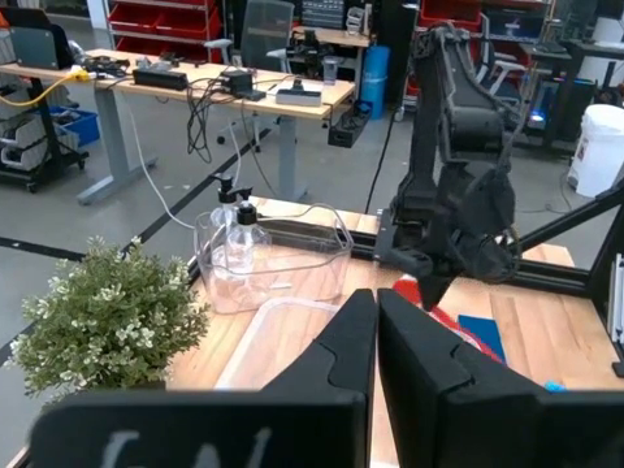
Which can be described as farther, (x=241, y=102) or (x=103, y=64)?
(x=103, y=64)

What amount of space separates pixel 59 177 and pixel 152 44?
2.456 meters

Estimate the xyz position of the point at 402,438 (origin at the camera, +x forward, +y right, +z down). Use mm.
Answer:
(81, 18, 40)

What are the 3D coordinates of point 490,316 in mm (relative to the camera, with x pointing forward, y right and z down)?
(710, 311, 144)

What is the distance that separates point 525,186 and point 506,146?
9.973ft

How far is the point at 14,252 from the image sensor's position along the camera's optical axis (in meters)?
2.246

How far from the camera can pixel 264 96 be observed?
6.753ft

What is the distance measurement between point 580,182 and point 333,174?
188.2cm

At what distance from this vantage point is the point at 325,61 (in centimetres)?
235.6

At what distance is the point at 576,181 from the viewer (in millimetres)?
3095

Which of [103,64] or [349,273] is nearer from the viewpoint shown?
[349,273]

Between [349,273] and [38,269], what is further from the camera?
[38,269]

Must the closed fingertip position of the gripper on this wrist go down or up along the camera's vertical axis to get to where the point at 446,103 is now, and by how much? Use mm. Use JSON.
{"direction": "up", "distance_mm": 184}

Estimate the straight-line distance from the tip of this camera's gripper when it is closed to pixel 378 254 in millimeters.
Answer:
736

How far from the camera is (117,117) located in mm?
2785

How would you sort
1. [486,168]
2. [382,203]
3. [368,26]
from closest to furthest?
[486,168] < [382,203] < [368,26]

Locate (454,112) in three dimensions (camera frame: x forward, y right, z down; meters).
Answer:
(0.491, 0.170, -0.145)

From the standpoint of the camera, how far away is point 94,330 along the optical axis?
1.369 ft

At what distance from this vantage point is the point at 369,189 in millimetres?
3050

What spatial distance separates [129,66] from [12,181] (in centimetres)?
122.5

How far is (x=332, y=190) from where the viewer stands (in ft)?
9.833

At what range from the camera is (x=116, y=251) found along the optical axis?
0.477 m

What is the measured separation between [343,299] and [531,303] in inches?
13.59

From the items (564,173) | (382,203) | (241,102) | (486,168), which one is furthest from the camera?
(564,173)

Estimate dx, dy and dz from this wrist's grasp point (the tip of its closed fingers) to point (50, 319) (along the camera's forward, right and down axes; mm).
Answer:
(309, -269, 62)

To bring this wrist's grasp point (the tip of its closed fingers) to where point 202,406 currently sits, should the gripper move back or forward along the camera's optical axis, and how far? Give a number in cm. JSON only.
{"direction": "back", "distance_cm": 7.3}

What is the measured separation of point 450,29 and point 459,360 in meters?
0.652
